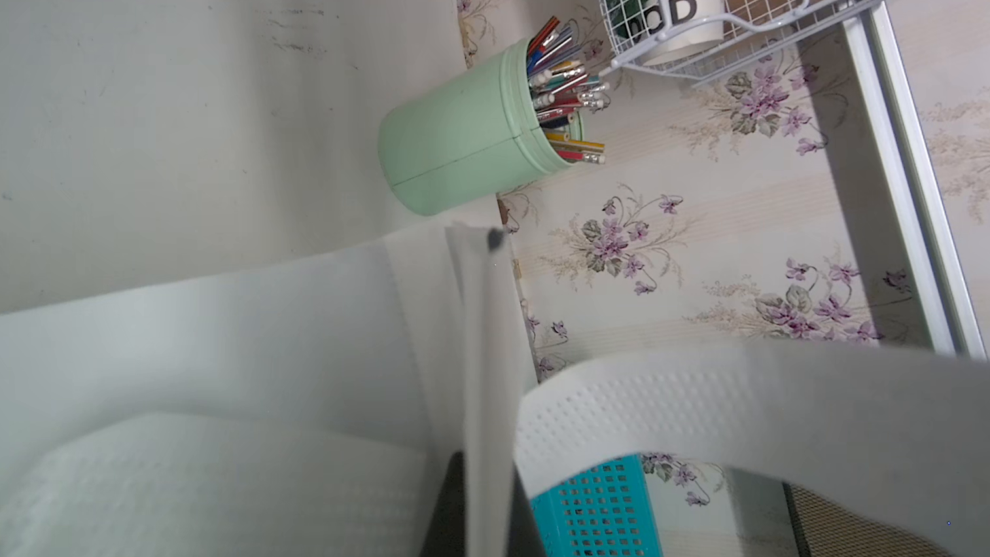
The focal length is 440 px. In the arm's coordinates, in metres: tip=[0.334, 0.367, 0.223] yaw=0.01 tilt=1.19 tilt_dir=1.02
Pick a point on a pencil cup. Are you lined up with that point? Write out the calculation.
Pencil cup: at (463, 146)
Where the gripper would land, going straight down: (121, 456)
Offset right in the picture ≈ 0.142 m
Offset up in the picture ≈ 0.208 m
Picture right, in the arm's axes = (cos(yaw), sin(yaw)) = (cos(0.01), sin(0.01)) = (1.000, 0.010)
Picture up, in the arm's axes = (-sin(yaw), cos(yaw)) = (-0.010, 1.000)
Move = offset right · picture right + offset up · picture up = 0.142 · (1.000, 0.010) + 0.208 · (-0.010, 1.000) = (0.140, 0.209) m
Target = tip + move = (0.334, 0.367) + (0.140, 0.209) = (0.474, 0.576) m
Distance to move = √(0.140² + 0.209²) = 0.252 m
Lined up (within 0.02 m)? 0.252 ≥ 0.02, so no
